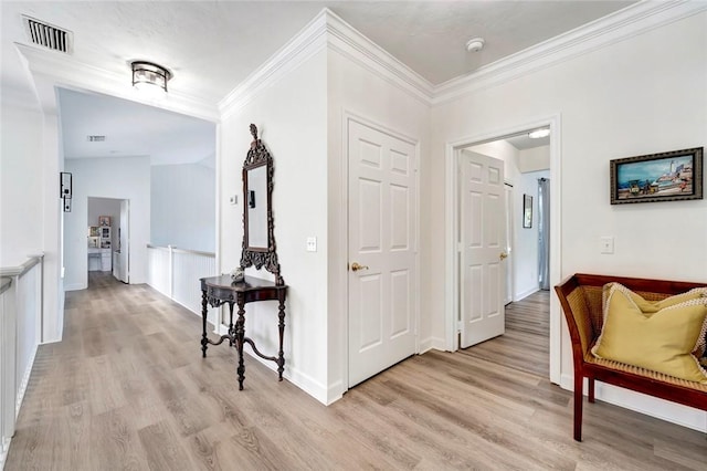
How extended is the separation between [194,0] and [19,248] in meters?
3.48

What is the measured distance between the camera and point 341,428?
1.88m

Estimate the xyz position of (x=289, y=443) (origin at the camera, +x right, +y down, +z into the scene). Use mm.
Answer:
(-364, 1194, 1746)

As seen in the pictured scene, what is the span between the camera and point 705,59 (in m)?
1.86

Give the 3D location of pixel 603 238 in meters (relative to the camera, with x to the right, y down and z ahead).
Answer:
(1.79, 0.02, 2.18)

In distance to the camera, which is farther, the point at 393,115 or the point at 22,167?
the point at 22,167

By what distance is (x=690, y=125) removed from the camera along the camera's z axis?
1.89m

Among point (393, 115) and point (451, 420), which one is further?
point (393, 115)

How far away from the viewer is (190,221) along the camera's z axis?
28.6ft

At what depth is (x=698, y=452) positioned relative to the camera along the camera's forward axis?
165 centimetres

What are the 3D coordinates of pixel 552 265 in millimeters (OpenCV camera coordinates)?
(1576, 240, 2406)

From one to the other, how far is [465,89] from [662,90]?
1.41m

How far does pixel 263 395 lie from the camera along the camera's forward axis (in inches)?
89.2

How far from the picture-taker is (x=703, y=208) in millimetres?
1852

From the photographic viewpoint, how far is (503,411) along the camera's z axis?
204 cm

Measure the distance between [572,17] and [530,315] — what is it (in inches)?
144

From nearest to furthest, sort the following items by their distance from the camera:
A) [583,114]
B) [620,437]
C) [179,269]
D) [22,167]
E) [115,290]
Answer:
[620,437], [583,114], [22,167], [179,269], [115,290]

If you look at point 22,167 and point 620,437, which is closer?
point 620,437

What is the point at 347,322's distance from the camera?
2318mm

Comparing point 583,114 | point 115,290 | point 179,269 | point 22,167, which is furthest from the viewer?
point 115,290

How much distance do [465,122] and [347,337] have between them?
2288mm

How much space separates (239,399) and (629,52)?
3667mm

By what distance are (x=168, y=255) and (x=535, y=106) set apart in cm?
615
